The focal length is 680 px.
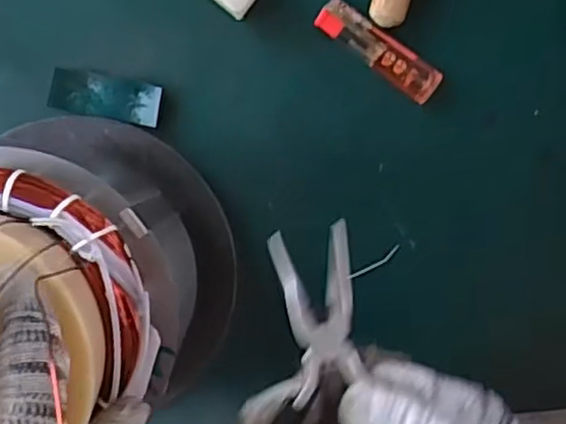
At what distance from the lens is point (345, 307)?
251 mm

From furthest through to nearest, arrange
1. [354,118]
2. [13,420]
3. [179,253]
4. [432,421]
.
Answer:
[354,118] > [179,253] > [432,421] > [13,420]

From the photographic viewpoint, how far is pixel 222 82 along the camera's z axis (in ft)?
1.408

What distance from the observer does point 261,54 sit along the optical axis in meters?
0.429

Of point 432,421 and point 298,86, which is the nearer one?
point 432,421

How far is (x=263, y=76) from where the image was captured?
43.1cm

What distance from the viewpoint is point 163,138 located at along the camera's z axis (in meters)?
0.428

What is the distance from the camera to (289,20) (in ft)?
1.404

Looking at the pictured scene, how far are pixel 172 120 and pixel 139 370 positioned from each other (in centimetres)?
19.5

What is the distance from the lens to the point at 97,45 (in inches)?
16.73

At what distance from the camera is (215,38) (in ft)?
1.394

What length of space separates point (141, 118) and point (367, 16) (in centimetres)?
15.6

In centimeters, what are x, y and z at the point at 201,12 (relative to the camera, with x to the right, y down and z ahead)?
(-5.1, -12.5, 42.2)

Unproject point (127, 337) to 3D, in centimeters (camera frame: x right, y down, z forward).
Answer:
(-6.3, 5.1, 27.2)

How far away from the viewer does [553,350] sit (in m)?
0.444

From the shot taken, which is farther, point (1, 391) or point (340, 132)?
point (340, 132)

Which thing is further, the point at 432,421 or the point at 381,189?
the point at 381,189

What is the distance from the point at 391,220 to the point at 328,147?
62 millimetres

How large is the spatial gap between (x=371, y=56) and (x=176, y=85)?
0.124m

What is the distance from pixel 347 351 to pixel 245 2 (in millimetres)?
249

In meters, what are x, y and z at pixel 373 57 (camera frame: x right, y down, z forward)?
(0.057, -0.098, 0.429)

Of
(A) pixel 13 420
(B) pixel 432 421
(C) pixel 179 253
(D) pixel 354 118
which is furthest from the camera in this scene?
(D) pixel 354 118

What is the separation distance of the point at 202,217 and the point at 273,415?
0.193 metres
